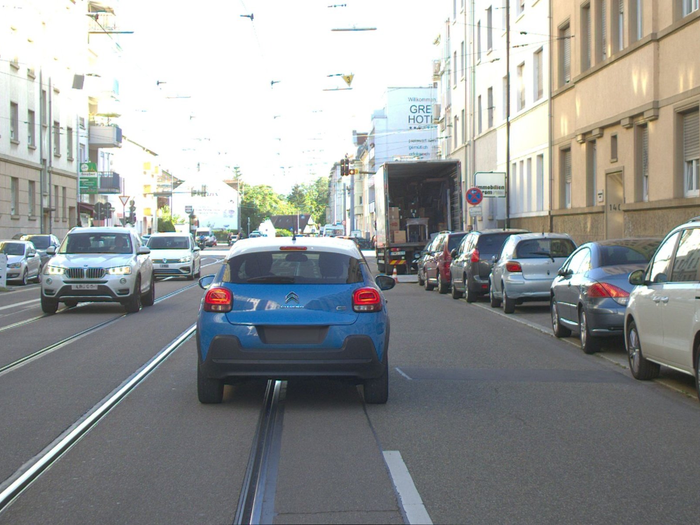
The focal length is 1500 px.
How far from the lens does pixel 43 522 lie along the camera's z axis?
26.6 feet

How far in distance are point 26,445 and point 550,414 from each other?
4700 millimetres

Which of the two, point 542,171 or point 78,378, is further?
point 542,171

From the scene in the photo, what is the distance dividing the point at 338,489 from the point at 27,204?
2308 inches

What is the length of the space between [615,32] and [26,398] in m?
26.4

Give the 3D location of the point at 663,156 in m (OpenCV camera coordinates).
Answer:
(6.72, -2.26, 32.23)

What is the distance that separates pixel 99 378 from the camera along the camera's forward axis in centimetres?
1572

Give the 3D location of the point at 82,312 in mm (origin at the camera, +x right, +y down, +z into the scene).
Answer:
(-5132, 949, 28759)

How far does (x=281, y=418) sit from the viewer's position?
12843 mm

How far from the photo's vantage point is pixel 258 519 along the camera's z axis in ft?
27.4

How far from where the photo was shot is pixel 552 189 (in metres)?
47.9

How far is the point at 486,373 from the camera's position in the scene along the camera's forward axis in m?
16.7

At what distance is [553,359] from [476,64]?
175ft

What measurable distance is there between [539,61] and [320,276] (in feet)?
127

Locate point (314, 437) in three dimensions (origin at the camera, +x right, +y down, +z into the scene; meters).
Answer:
(-0.27, 1.32, 11.34)

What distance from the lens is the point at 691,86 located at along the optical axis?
29.8 meters

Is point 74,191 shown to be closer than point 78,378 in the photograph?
No

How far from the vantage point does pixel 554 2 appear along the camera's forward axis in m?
47.1

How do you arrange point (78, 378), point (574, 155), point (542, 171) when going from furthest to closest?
point (542, 171), point (574, 155), point (78, 378)

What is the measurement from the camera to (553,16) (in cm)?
4733

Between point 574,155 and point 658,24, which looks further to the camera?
point 574,155

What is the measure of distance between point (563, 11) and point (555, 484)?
1439 inches

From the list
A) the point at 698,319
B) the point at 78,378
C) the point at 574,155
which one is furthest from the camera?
the point at 574,155
